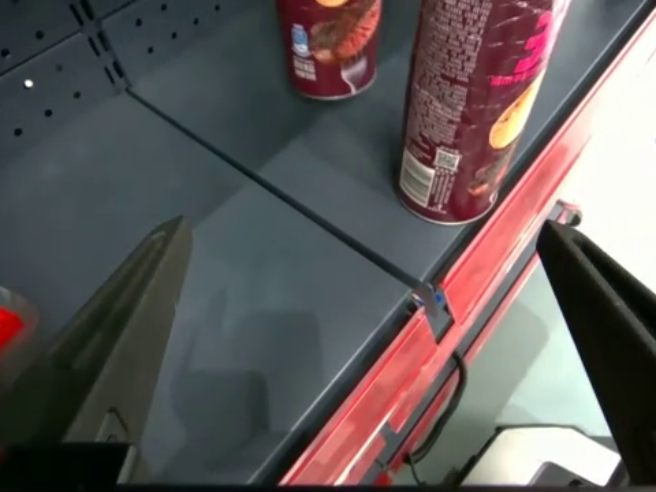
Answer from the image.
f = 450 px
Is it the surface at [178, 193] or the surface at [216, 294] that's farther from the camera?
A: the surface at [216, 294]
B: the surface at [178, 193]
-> B
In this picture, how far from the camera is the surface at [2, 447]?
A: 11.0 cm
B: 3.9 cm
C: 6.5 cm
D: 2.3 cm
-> C
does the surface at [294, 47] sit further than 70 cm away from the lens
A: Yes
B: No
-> B
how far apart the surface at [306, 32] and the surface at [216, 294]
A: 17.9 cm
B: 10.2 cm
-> A
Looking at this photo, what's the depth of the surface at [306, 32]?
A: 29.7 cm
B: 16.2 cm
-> A
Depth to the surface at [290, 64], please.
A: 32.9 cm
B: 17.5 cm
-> A
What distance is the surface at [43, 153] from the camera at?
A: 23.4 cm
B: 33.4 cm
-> B
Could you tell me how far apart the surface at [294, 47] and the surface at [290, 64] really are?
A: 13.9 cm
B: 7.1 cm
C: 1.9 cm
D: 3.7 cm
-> C
